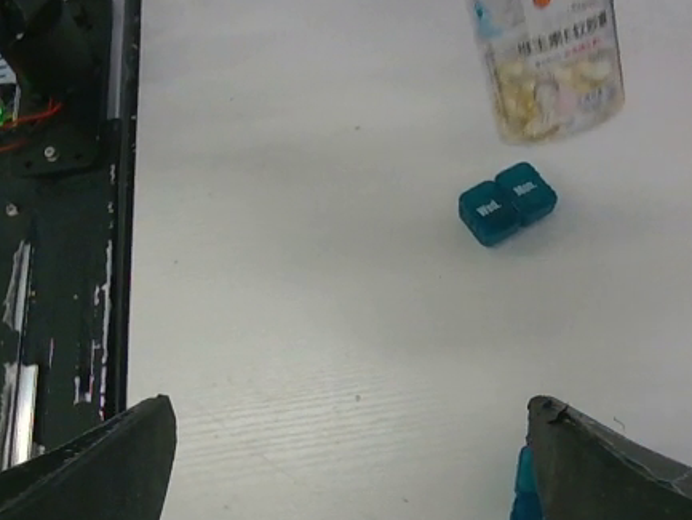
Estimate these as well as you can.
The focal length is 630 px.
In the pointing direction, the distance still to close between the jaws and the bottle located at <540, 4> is 13.9 cm.
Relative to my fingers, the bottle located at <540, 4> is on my right.
